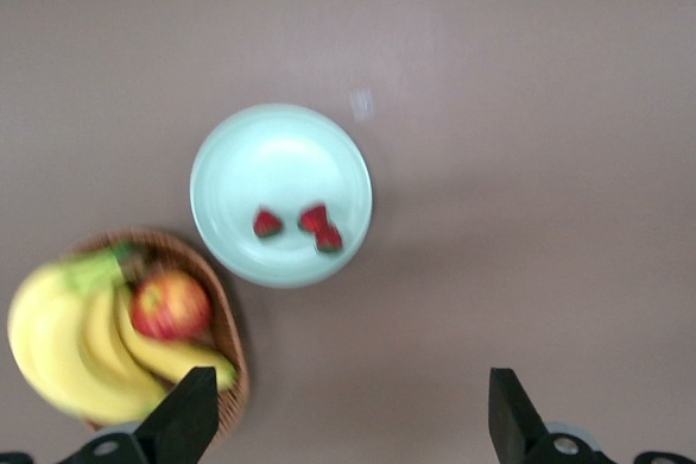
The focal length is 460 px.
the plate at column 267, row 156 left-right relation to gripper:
left
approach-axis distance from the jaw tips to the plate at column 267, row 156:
36.3 cm
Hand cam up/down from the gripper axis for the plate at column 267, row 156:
up
